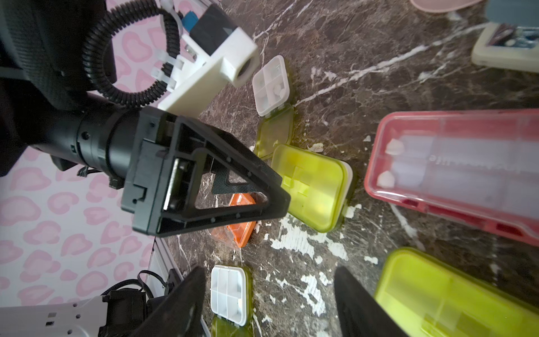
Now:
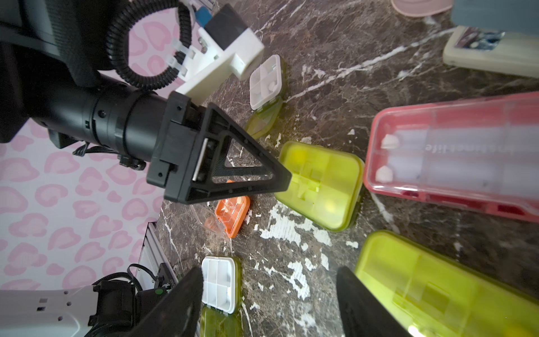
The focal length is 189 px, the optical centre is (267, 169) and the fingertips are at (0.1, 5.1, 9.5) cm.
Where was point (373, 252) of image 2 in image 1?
[396, 271]
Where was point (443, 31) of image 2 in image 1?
[470, 28]
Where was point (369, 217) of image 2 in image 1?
[390, 231]
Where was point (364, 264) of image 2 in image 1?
[386, 284]
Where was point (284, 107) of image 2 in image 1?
[293, 111]
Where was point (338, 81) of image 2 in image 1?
[351, 84]
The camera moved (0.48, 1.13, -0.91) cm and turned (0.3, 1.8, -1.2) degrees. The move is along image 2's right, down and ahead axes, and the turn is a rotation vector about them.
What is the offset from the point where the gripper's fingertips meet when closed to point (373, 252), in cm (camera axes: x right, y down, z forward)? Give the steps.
Match in image 1: (396, 271)
Lens distortion: small
With the camera's turn undone = (396, 271) rotated by (-0.3, -1.8, 1.2) degrees = (386, 273)
Disparity in y = 273 - 252 = 21 px
Pixels from centre = 273 - 169 = 104 px
Depth = (focal length * move down - pixels from centre * move ahead) / disparity = (189 * 1.13 - 104 * (-0.91)) / 21 = (213.57 - (-94.64)) / 21 = 308.21 / 21 = 14.7 cm
Right of the camera ≈ 8.3 cm
Down from the camera ≈ 6.1 cm
From the fingertips = (right, down, depth) - fingertips = (8.3, 6.1, 14.7) - (0.1, 5.1, 9.5) = (8.2, 1.0, 5.2) cm
Between the fingers? no
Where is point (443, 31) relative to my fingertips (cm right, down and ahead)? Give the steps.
Match in image 1: (470, 28)
Lens distortion: small
With the camera's turn undone = (470, 28) rotated by (-0.3, -1.8, 1.2) degrees = (460, 38)
Disparity in x = 460 - 443 = 17 px
Pixels from centre = 460 - 267 = 193 px
Depth = (focal length * move right - pixels from centre * move ahead) / disparity = (189 * 0.48 - 193 * (-0.91)) / 17 = (90.72 - (-175.63)) / 17 = 266.35 / 17 = 15.7 cm
Right of the camera ≈ 14.7 cm
Down from the camera ≈ -10.7 cm
From the fingertips = (right, down, depth) - fingertips = (14.7, -10.7, 15.7) - (0.1, 5.1, 9.5) = (14.6, -15.8, 6.2) cm
Between the fingers? no
